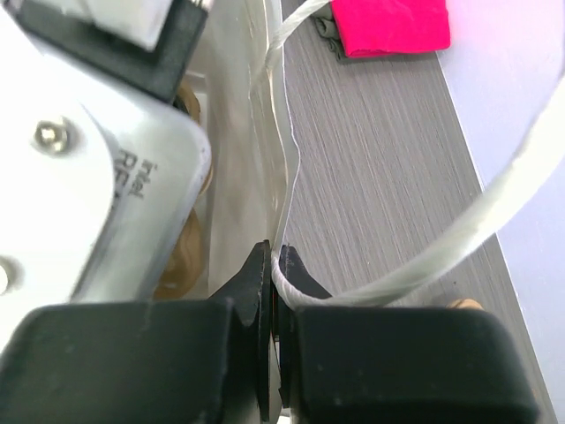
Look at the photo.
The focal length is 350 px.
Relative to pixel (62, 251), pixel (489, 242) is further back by 52.8 cm.
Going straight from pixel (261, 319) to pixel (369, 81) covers 52.3 cm.
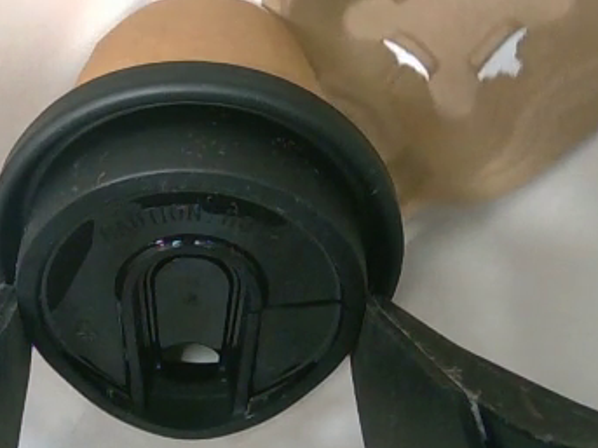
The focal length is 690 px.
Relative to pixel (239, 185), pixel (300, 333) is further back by 2.5 cm.
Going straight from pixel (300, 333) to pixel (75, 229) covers 5.2 cm.
